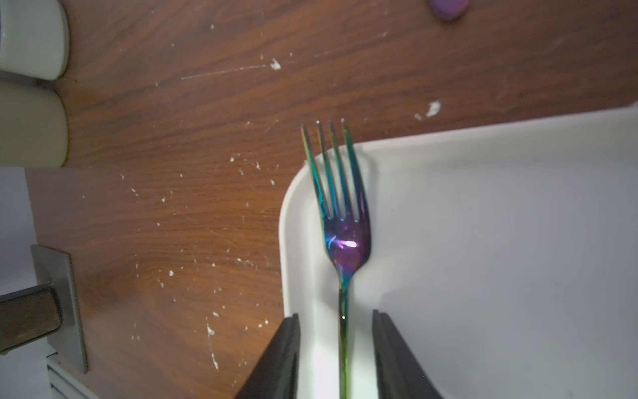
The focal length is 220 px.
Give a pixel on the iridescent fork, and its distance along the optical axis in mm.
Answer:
[344,237], 94 mm

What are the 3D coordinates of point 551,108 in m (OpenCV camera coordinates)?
(0.072, -0.027, 0.070)

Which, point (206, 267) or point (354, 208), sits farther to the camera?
point (206, 267)

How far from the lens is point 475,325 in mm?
81

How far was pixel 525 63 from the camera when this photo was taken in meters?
0.07

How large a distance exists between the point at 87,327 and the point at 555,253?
1.400ft

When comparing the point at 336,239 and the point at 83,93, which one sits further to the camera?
the point at 83,93

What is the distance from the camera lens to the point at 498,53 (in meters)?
0.07

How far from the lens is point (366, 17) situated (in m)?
0.09

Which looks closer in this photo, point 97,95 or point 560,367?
point 560,367

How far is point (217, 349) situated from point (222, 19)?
19.6 centimetres

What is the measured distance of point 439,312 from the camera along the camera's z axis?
3.36 inches

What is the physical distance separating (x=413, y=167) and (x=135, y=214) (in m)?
0.22

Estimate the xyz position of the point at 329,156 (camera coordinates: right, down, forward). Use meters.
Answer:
(0.003, -0.017, 0.094)

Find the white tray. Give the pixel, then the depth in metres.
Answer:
(483, 241), 0.078 metres

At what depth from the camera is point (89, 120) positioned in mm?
211

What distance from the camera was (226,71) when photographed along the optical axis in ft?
0.42

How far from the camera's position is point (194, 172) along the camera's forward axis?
0.490ft

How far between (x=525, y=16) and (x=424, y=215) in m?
0.07
